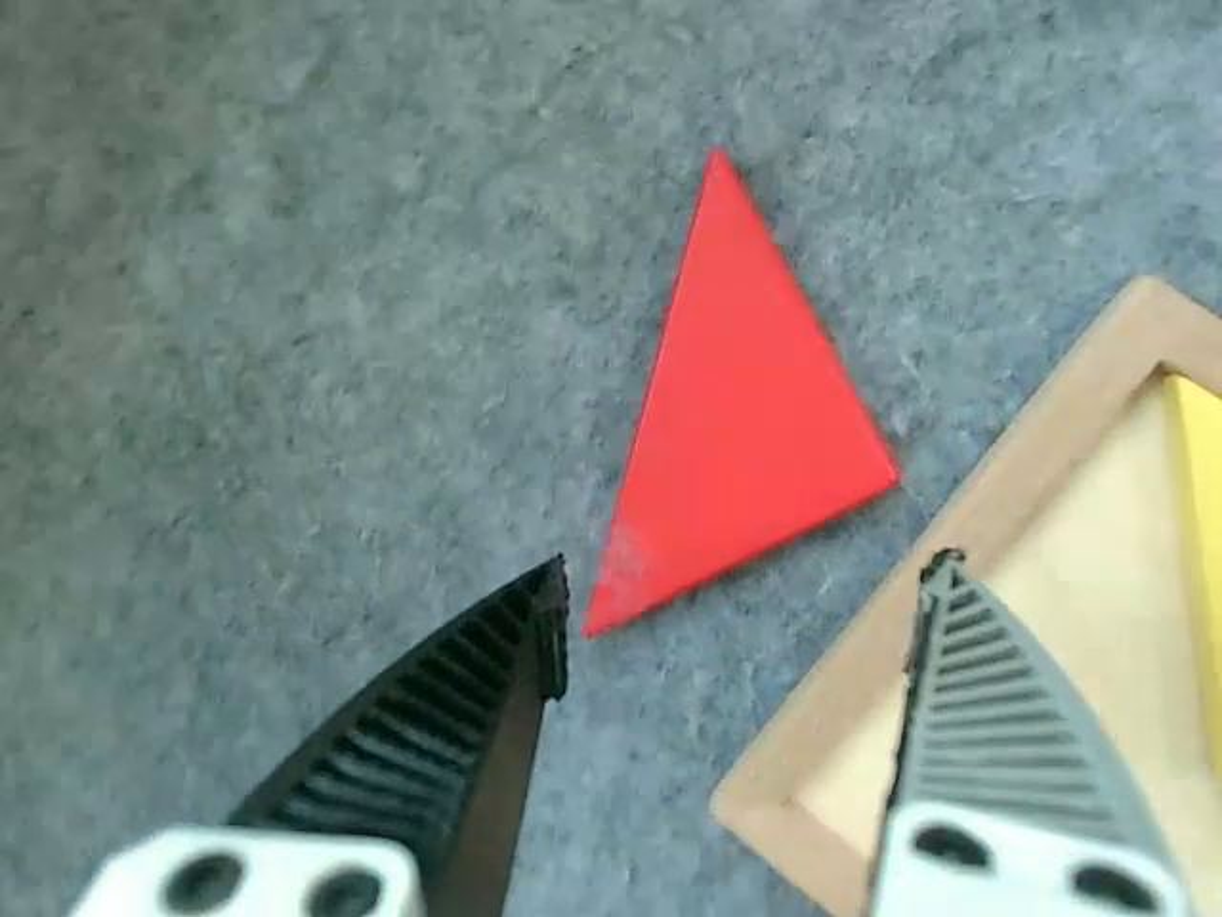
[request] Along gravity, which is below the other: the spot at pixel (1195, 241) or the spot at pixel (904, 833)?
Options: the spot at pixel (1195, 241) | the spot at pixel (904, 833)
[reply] the spot at pixel (1195, 241)
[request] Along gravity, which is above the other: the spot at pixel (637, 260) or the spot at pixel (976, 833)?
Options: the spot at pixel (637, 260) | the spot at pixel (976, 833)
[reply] the spot at pixel (976, 833)
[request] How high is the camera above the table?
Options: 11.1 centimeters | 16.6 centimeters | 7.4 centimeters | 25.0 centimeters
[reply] 16.6 centimeters
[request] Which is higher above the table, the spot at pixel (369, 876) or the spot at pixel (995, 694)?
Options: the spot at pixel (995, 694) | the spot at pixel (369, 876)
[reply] the spot at pixel (369, 876)
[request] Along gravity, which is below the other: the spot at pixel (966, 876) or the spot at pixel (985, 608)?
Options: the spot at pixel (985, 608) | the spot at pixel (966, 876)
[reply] the spot at pixel (985, 608)
